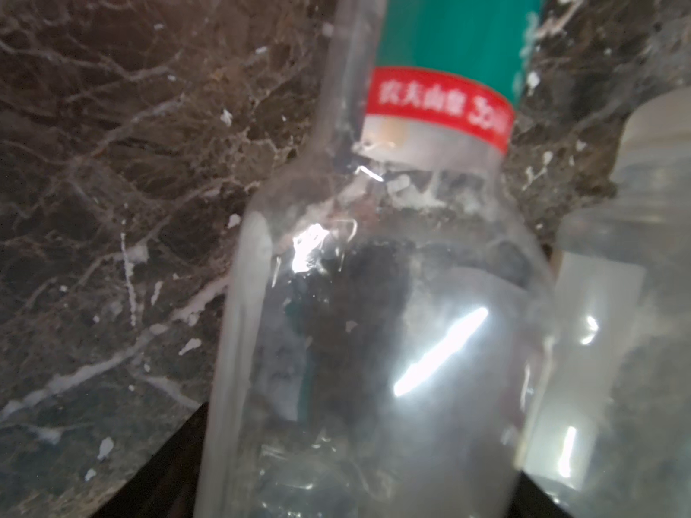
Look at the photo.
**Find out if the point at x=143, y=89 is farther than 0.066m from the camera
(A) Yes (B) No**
(A) Yes

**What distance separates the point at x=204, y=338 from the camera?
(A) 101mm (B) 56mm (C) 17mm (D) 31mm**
(A) 101mm

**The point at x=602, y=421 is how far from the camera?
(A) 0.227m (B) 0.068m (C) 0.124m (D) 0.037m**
(C) 0.124m

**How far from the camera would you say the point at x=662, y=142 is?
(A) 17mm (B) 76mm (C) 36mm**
(B) 76mm

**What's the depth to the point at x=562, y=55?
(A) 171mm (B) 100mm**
(B) 100mm

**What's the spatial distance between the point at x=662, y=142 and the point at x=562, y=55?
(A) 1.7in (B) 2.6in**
(A) 1.7in

